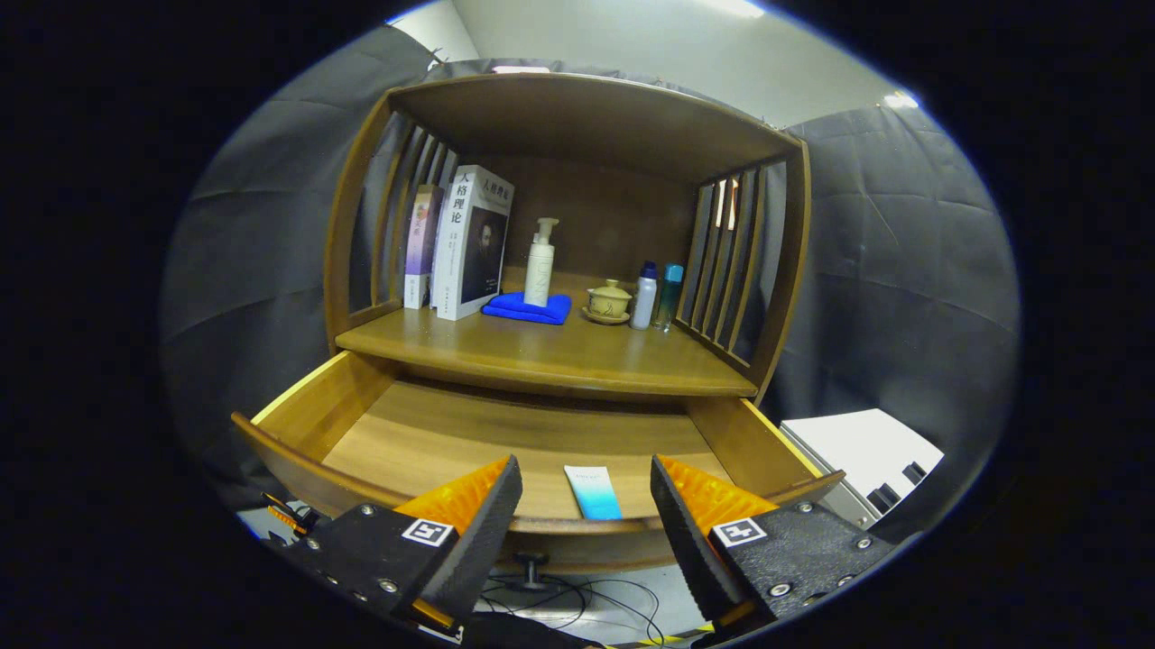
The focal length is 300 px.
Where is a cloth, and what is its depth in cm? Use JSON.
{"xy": [507, 305], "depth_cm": 46.9}
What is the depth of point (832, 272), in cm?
79.2
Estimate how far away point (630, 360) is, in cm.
36.4
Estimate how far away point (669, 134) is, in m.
0.328
